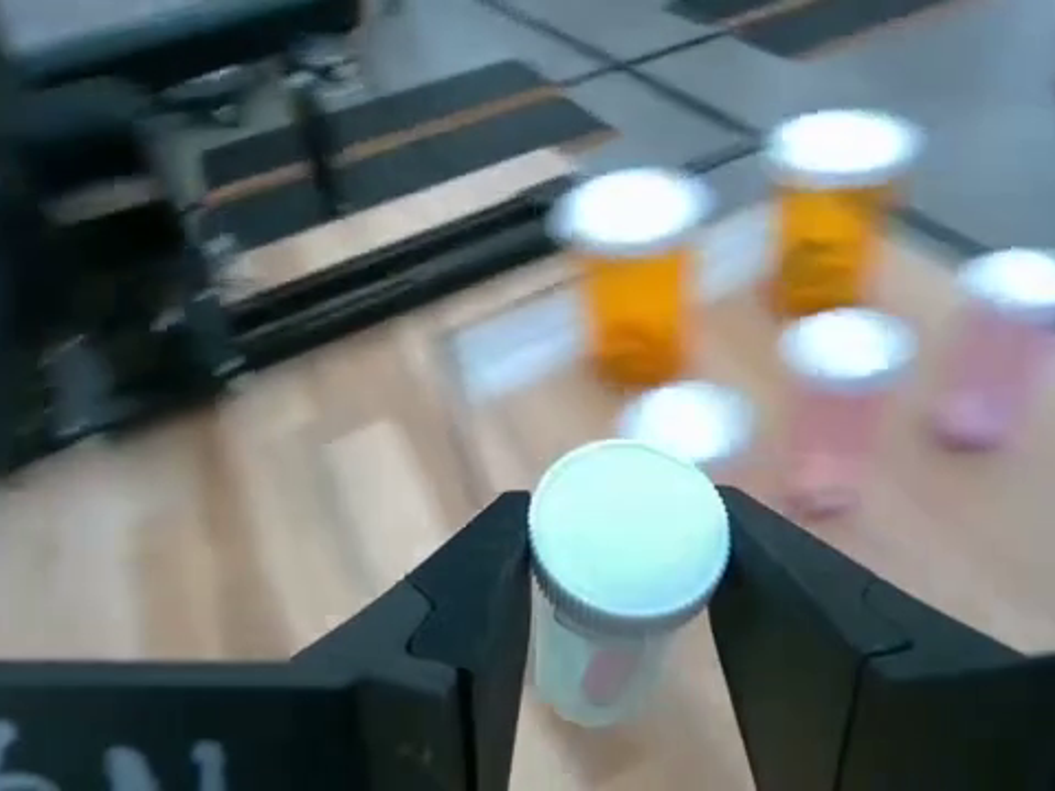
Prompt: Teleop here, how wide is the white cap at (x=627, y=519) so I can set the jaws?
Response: about 1.0 inches

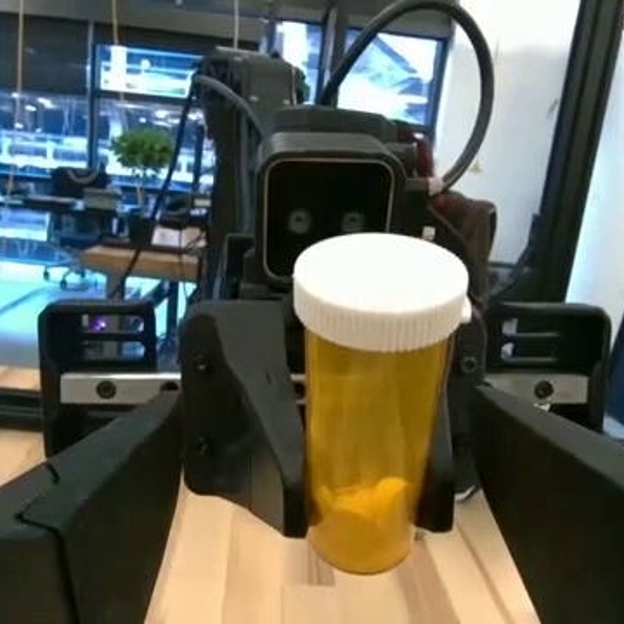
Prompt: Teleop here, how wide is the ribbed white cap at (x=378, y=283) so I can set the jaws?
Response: about 1.0 inches

